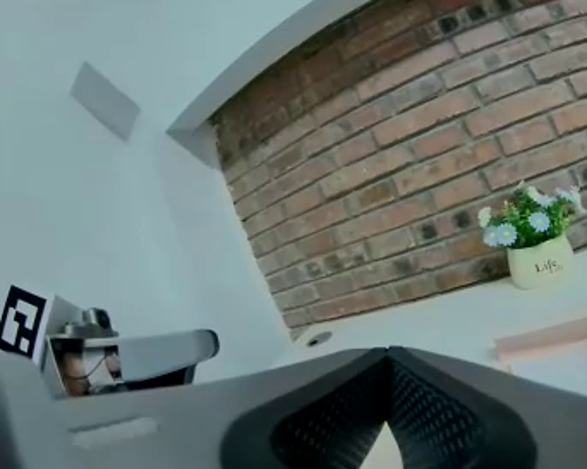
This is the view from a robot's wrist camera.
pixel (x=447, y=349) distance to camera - 327 mm.
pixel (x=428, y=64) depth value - 428 mm.
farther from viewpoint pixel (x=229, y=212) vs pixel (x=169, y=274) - Pixel (x=229, y=212).
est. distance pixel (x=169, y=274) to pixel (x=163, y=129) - 397 mm.
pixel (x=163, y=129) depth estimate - 731 mm.
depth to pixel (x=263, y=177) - 736 mm.
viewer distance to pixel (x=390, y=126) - 504 mm.
